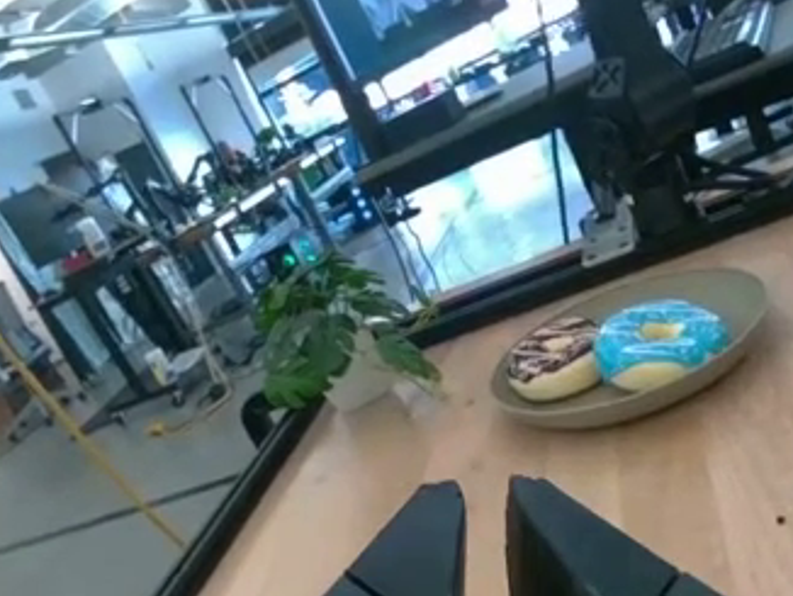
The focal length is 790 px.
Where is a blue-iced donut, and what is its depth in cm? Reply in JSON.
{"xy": [665, 336], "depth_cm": 49.5}
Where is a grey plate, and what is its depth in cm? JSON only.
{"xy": [723, 290], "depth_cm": 56.8}
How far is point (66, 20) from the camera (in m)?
4.626
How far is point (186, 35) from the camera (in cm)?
484.2
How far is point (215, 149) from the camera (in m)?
4.770
